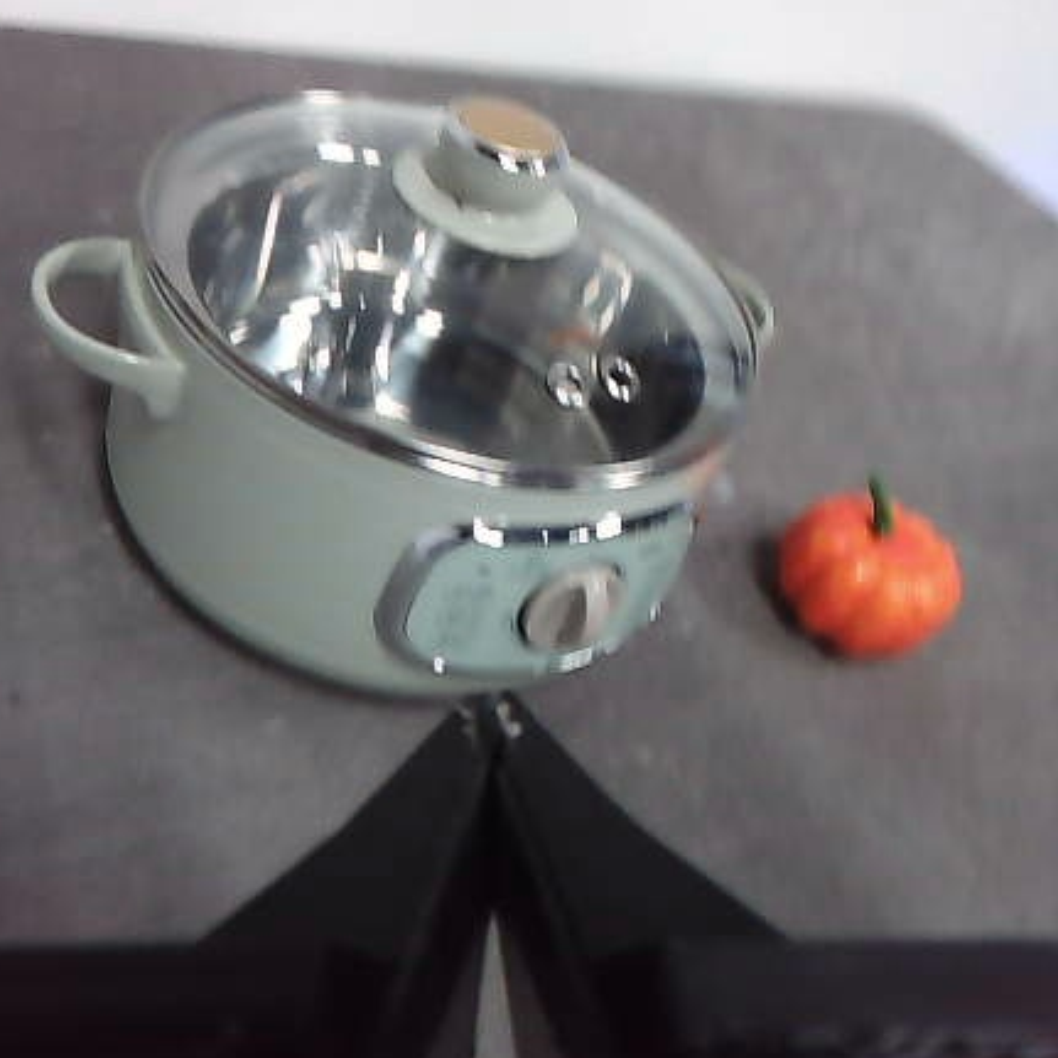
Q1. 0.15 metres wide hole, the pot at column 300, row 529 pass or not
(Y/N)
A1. N.

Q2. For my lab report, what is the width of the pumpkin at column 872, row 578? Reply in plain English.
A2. Something like 0.080 metres.

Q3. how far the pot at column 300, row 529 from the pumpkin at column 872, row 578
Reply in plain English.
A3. Somewhere around 0.275 metres.

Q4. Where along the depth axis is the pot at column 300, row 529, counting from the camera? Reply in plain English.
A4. I'd say 0.370 metres.

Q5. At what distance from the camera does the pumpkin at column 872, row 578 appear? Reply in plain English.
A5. Its depth is about 0.507 metres.

